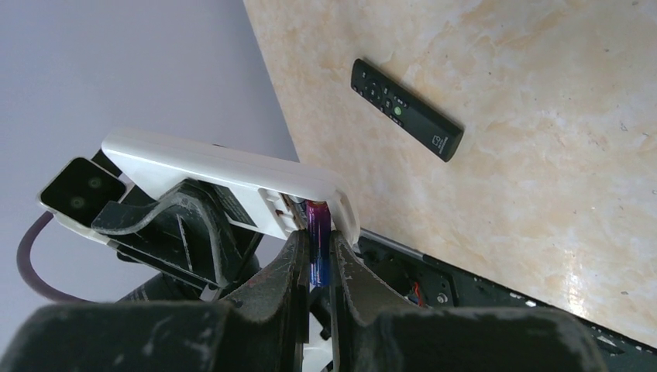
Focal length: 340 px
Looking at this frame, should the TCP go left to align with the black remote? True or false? False.
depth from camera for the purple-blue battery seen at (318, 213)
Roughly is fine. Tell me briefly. Depth: 13 centimetres.
